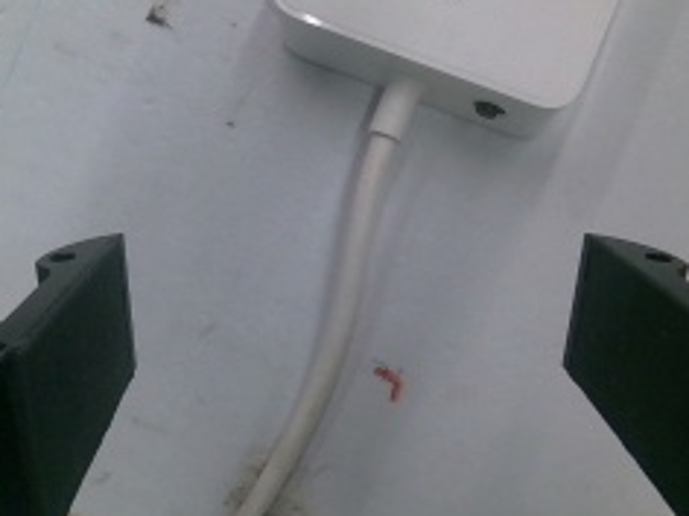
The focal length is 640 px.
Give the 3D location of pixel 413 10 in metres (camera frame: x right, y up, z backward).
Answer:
(0.018, 0.065, -0.169)

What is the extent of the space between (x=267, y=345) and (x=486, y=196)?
0.080m

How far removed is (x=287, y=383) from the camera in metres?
0.193

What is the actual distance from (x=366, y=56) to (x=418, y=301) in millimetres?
73

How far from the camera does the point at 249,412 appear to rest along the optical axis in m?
0.193

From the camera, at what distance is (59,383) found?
0.259ft

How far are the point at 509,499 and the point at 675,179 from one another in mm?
106

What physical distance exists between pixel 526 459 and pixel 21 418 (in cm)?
15.6

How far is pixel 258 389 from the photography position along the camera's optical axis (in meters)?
0.194

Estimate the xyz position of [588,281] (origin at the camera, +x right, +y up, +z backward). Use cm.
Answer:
(4.0, -0.4, -10.9)

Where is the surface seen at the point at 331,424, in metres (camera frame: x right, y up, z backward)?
(-0.004, -0.051, -0.192)

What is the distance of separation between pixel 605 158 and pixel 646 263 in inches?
4.29

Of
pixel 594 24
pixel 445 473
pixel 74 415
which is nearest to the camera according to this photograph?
pixel 74 415

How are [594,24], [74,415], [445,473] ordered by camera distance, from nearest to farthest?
[74,415], [594,24], [445,473]

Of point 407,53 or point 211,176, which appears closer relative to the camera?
point 407,53

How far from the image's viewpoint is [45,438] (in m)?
0.075

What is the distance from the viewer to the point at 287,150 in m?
0.197

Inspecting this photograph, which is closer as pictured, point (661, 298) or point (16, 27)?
point (661, 298)

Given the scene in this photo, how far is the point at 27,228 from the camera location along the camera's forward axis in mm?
198

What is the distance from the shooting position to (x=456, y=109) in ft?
0.617

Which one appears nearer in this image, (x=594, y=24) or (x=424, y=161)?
(x=594, y=24)

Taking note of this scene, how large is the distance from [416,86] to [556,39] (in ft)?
0.122

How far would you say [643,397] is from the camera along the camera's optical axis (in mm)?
92
